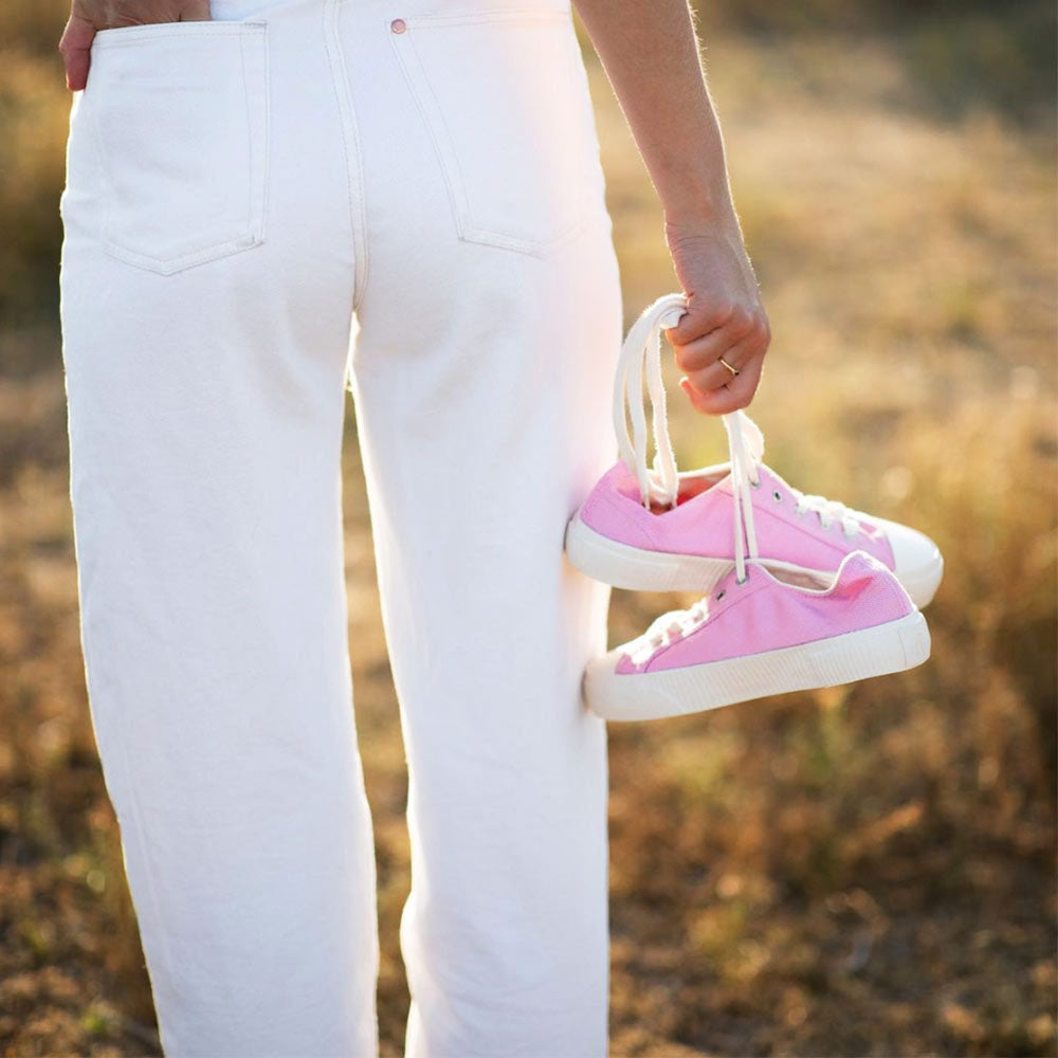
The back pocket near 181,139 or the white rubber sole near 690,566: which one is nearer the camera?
the back pocket
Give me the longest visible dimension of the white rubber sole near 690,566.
0.3 m
